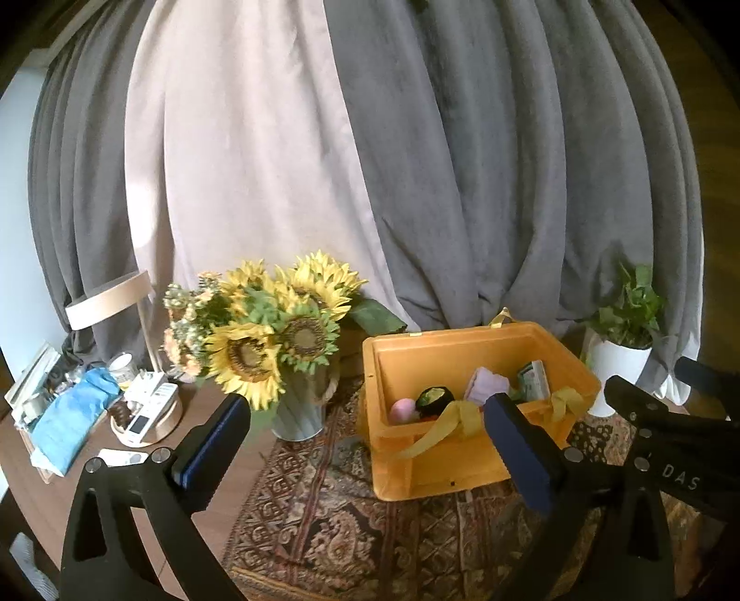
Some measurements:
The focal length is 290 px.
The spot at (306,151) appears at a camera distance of 371mm.
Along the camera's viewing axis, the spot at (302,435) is 414mm out.
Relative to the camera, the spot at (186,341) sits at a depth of 279mm.
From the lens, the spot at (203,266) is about 445mm away.
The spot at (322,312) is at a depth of 311mm.
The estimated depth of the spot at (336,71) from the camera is 370mm.
